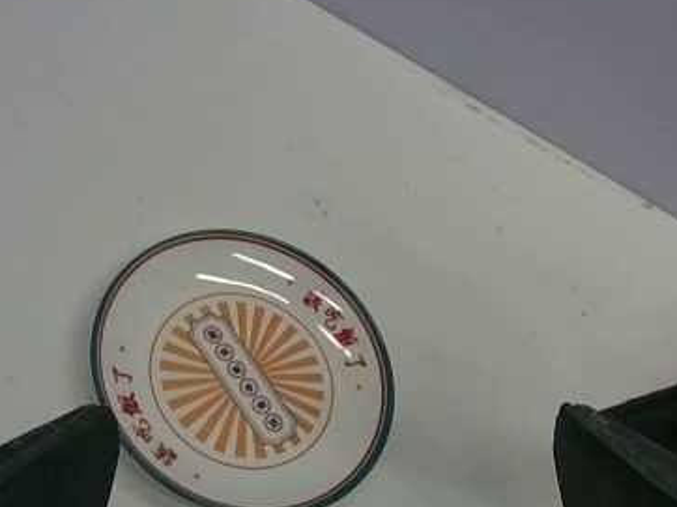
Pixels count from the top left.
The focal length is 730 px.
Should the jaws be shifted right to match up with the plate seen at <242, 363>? No
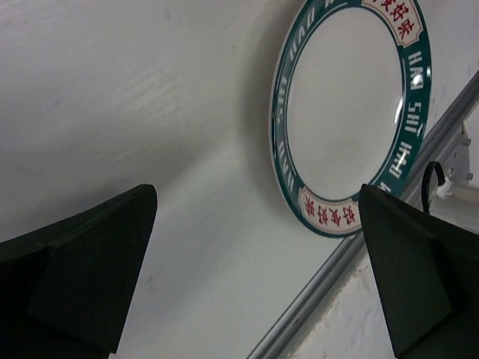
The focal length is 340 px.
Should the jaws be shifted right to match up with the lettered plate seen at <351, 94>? Yes
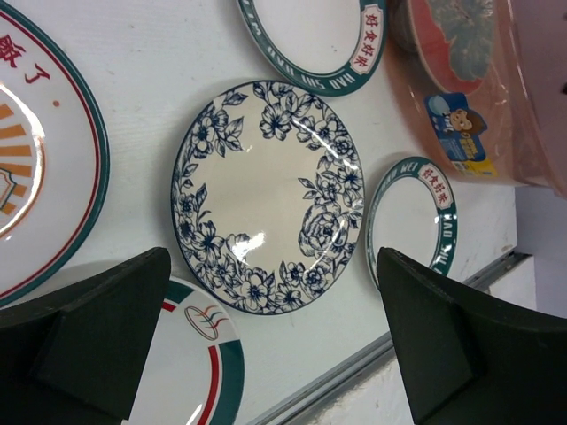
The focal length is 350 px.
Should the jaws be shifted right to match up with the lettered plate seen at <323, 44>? Yes
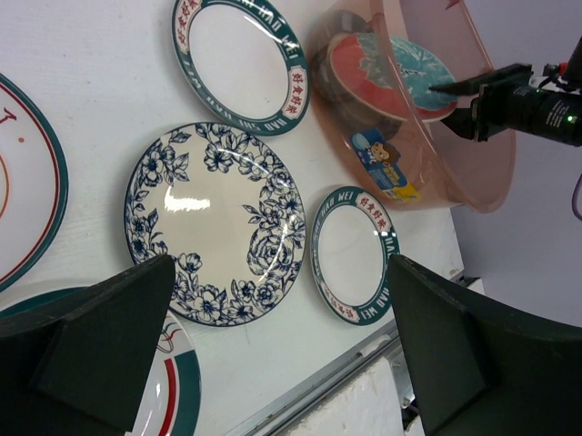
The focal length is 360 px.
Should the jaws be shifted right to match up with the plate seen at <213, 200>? No
